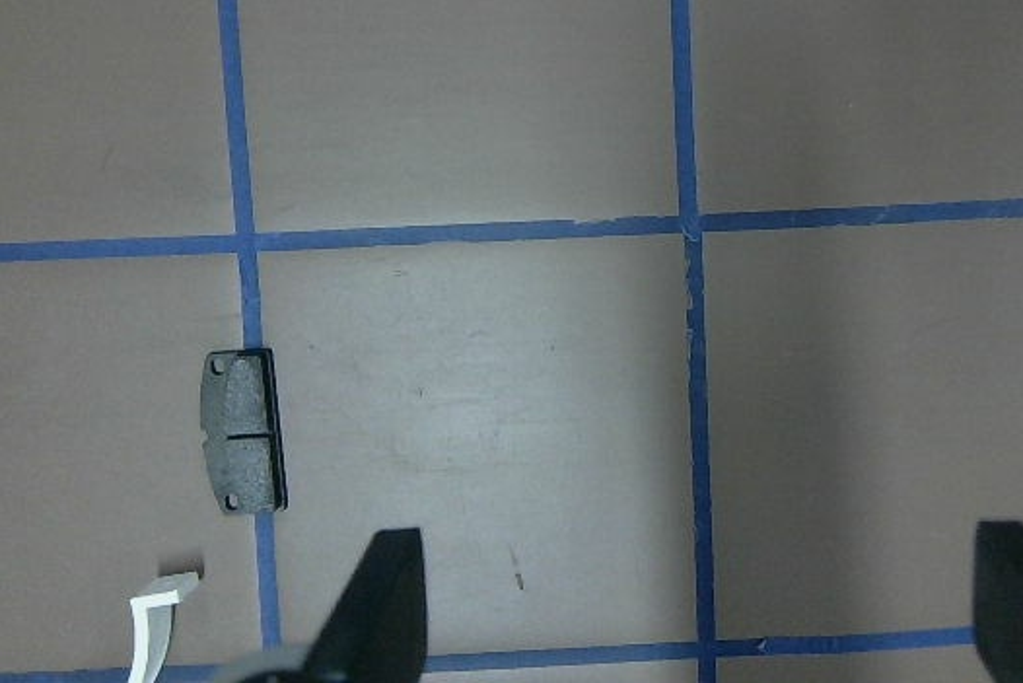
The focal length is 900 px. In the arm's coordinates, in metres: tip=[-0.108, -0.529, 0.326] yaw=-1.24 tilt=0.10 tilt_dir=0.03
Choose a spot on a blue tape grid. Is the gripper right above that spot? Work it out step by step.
Blue tape grid: pixel (699, 390)
Spot straight below the gripper: (633, 316)
Error right in the picture ≈ 0.035 m
Error up in the picture ≈ -0.042 m
Picture right, in the arm's axes = (cos(yaw), sin(yaw)) = (cos(-1.24), sin(-1.24)) = (0.325, -0.946)
Picture up, in the arm's axes = (-sin(yaw), cos(yaw)) = (0.946, 0.325)
Move = error right × picture right + error up × picture up = 0.035 × (0.325, -0.946) + (-0.042) × (0.946, 0.325) = (-0.028, -0.047) m
New position = tip + move = (-0.108, -0.529) + (-0.028, -0.047) = (-0.136, -0.576) m
Length of the move = √((-0.028)² + (-0.047)²) = 0.055 m
Lined up (within 0.02 m)? 0.055 ≥ 0.02, so no
